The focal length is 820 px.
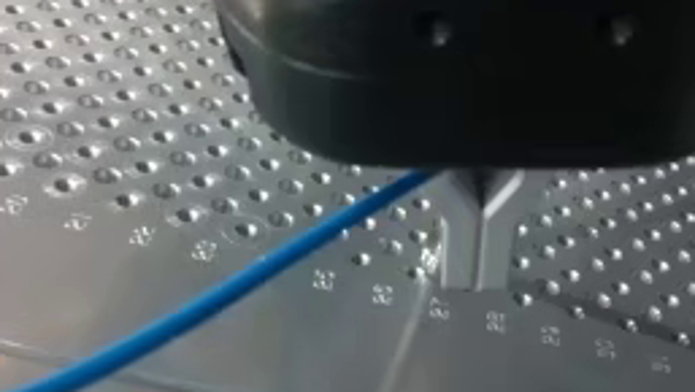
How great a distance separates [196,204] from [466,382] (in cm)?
11.1

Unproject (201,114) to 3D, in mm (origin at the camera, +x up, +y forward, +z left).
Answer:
(32, 330, 57)

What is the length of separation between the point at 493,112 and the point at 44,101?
0.863 ft

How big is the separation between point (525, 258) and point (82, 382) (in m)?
0.162

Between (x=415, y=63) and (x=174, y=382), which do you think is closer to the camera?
(x=415, y=63)

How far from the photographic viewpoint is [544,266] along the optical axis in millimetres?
303

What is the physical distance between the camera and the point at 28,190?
27.6cm

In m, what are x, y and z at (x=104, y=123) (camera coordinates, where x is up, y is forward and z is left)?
(0.027, 0.315, 0.090)

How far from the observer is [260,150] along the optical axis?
12.67 inches

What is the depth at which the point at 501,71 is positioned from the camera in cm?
8.3

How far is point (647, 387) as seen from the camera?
0.869ft

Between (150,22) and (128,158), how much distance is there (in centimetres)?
10.0

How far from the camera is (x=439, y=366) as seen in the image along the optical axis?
0.830 ft

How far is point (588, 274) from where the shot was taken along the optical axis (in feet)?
1.002

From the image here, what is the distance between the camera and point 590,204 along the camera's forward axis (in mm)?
345

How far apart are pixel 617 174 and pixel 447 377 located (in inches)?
6.41

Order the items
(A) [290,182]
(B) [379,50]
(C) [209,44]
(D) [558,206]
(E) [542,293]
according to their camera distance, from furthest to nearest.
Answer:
1. (C) [209,44]
2. (D) [558,206]
3. (A) [290,182]
4. (E) [542,293]
5. (B) [379,50]

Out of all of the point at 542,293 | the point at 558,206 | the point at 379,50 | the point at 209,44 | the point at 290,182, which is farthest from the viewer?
the point at 209,44

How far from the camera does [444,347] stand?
0.852 ft

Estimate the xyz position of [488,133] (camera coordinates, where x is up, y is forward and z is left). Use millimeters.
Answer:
(7, 89, -15)

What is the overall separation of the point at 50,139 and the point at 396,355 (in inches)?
5.71

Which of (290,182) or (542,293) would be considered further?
(290,182)

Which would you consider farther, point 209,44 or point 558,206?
point 209,44
